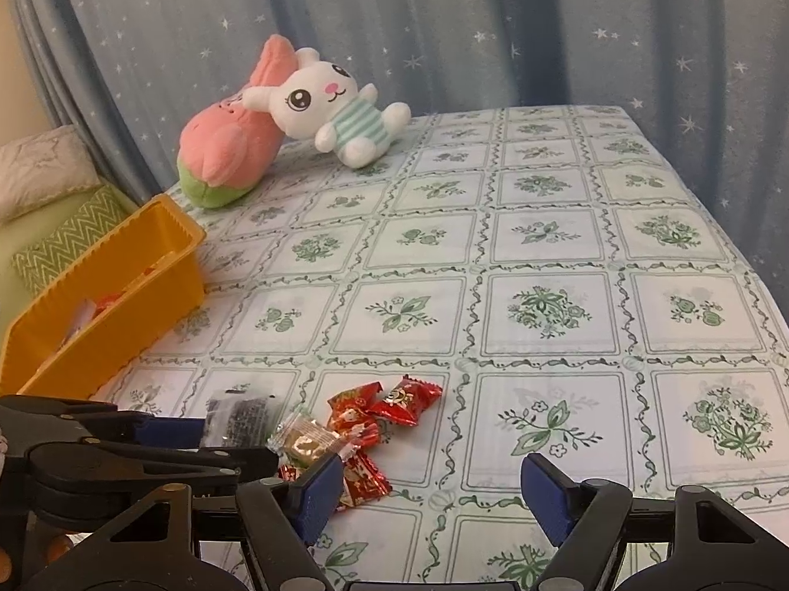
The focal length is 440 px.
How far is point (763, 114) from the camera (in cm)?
45.4
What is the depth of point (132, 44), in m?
0.778
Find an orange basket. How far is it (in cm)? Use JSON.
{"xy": [158, 236], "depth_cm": 44.4}
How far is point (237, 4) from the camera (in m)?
0.625
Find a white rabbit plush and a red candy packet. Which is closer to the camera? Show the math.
White rabbit plush: pixel (319, 103), depth ≈ 44.3 cm
Red candy packet: pixel (404, 404), depth ≈ 22.5 cm
Depths: 22.5 < 44.3
Closer: red candy packet
